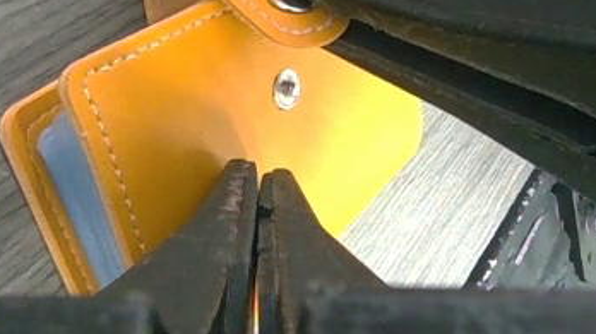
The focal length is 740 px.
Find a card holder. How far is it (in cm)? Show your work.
Pixel: (221, 88)
Endpoints: (58, 265), (331, 13)
Size in the image = √((331 - 58)² + (265 - 13)²) = 372 px
True size ≈ 6.8 cm
Distance from the camera = focal length · true size / size in the image = 740 · 6.8 / 372 = 13.5 cm
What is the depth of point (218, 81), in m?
0.14
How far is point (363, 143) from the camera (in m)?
0.18
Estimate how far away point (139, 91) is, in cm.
12.9
